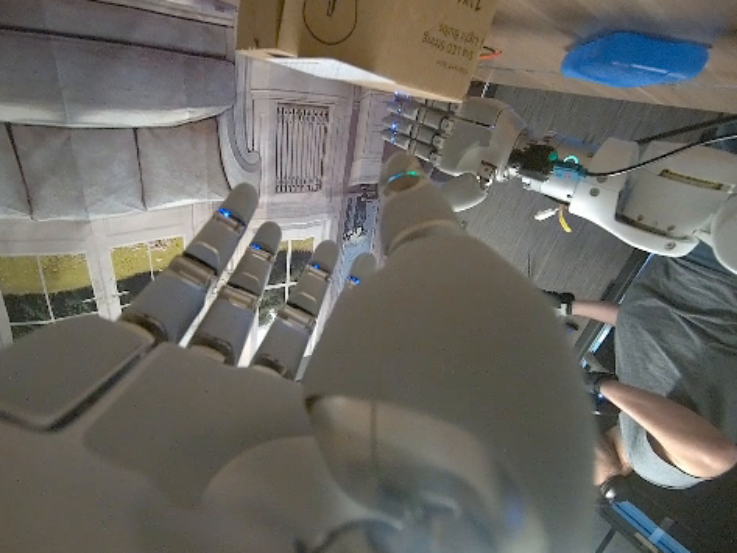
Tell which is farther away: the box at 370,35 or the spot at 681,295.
The spot at 681,295 is farther.
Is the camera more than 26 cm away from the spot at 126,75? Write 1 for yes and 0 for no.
1
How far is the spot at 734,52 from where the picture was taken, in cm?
Its depth is about 36.1 cm.
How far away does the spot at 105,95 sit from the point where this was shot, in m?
It's about 0.534 m away.
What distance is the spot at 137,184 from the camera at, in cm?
Estimated at 61.7 cm.
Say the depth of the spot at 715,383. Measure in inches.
The spot at 715,383 sits about 43.4 in away.
